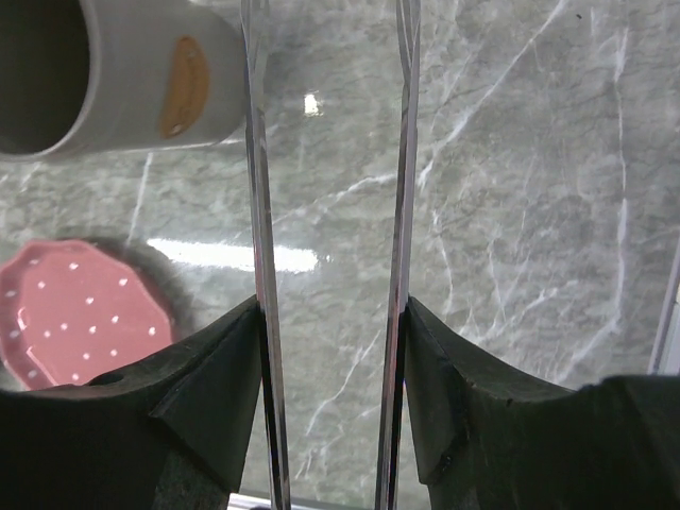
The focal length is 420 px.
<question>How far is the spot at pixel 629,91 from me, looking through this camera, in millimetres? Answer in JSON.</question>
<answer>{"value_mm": 272}</answer>
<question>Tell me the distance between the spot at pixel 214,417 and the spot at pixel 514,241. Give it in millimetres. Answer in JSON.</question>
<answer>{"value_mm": 273}</answer>
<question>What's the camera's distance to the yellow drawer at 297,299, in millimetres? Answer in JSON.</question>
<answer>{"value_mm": null}</answer>
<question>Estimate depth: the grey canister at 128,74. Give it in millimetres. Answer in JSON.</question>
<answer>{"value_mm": 188}</answer>
